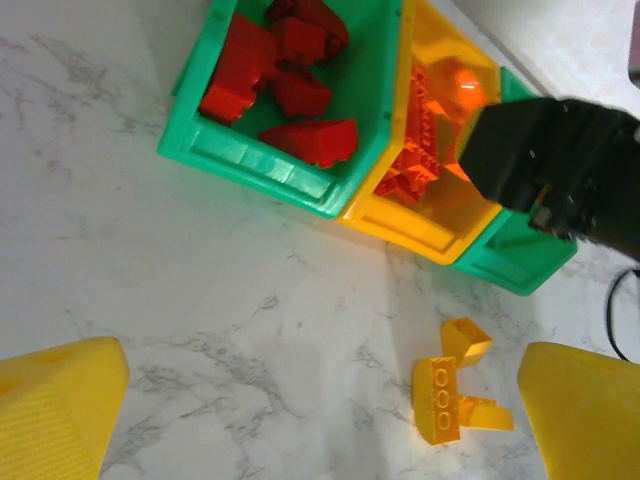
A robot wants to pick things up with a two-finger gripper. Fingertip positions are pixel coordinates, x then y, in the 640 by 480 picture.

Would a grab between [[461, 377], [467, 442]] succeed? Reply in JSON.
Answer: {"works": true}

